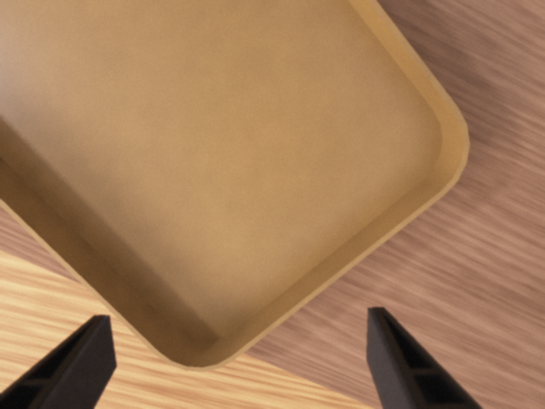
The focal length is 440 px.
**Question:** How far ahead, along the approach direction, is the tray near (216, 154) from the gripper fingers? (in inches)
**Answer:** 3.8 inches.

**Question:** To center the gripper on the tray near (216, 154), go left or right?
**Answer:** Left.

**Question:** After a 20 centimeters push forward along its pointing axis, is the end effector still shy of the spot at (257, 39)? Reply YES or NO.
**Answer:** NO.

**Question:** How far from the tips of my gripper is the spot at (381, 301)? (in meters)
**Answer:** 0.121 meters.

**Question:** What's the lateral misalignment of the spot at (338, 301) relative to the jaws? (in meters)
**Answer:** Right: 0.041 meters.

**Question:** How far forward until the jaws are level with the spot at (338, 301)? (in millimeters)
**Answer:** 96 millimeters.

